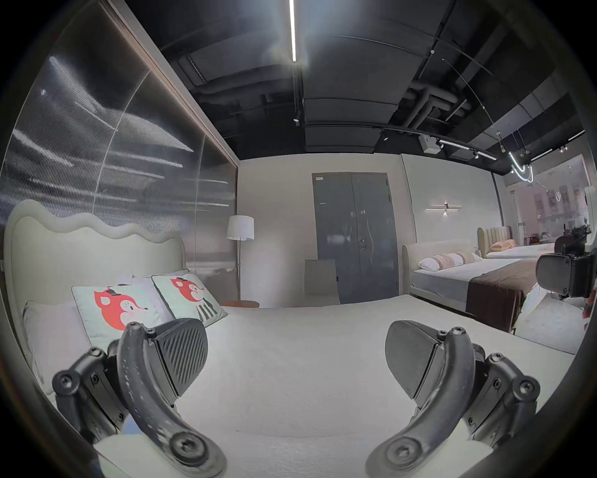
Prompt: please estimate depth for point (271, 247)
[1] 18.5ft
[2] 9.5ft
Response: 2

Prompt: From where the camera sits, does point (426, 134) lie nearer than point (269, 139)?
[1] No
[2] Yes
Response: 2

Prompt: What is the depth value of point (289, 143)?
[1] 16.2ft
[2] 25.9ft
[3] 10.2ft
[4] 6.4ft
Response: 3

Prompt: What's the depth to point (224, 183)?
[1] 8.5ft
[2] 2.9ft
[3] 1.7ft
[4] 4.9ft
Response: 1

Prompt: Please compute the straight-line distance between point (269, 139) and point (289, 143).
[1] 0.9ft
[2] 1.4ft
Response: 2

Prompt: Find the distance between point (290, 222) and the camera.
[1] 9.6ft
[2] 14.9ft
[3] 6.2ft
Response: 1

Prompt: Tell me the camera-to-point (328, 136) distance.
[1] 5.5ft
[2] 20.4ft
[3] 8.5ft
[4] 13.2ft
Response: 3

